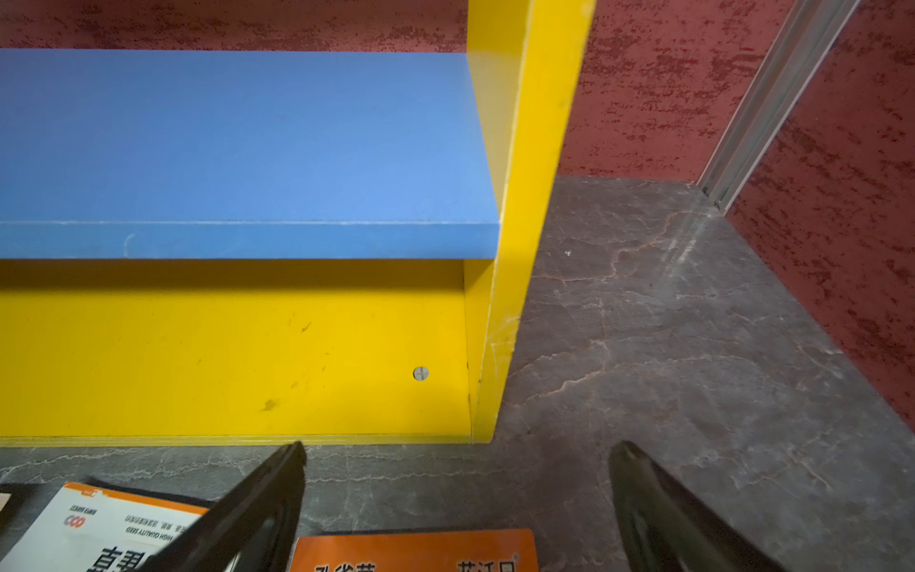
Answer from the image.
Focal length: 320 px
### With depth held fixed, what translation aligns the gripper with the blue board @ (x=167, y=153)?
Left 0.11 meters, up 0.07 meters

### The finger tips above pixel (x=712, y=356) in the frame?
No

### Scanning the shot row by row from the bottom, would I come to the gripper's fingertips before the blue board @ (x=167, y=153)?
Yes

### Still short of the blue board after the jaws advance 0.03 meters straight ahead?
Yes

